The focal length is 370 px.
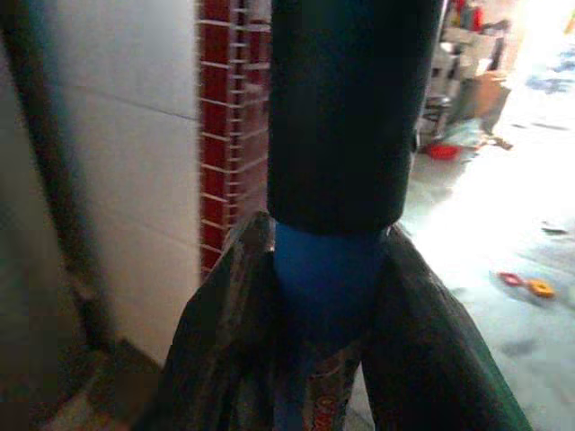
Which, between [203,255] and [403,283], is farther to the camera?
[203,255]

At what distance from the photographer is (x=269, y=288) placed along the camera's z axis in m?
0.063

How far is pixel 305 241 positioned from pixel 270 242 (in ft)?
0.043

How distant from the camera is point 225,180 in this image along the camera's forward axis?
514mm

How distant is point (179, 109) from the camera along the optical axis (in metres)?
0.503

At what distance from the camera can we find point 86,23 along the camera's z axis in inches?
20.29

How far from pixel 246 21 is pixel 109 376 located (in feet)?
2.787

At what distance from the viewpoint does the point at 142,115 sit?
544mm

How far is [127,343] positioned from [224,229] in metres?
0.546

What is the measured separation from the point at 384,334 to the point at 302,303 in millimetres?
16

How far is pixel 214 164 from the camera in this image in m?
0.512

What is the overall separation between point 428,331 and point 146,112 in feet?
1.821

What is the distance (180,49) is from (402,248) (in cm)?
46.6

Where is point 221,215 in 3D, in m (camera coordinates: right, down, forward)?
(-0.100, 0.007, 0.549)

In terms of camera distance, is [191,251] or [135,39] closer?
[135,39]

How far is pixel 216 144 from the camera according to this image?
493 millimetres

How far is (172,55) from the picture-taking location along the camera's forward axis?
1.534 feet

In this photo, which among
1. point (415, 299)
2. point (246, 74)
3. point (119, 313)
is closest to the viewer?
point (415, 299)

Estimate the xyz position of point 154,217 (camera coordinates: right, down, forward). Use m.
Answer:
(-0.234, 0.012, 0.638)

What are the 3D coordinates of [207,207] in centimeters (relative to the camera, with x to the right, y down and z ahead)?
(-12.3, -0.5, 55.5)

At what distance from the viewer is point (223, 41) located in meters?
0.418

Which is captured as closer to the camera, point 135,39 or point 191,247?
point 135,39

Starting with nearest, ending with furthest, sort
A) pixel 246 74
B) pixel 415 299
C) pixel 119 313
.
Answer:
pixel 415 299
pixel 246 74
pixel 119 313
